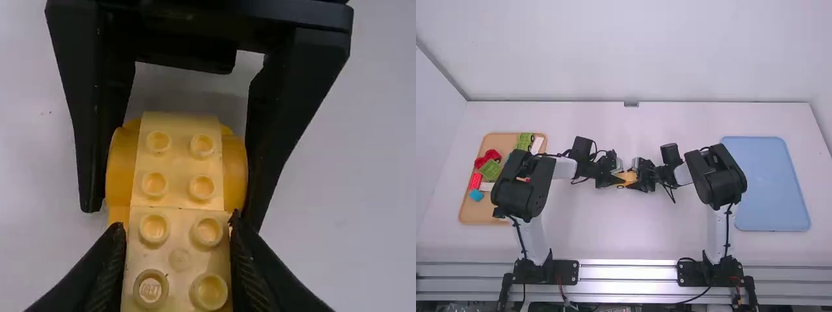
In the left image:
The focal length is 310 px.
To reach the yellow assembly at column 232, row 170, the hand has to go right.
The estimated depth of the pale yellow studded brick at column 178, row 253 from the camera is 9.1 centimeters.
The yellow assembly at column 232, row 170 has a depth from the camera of 11.0 centimeters.
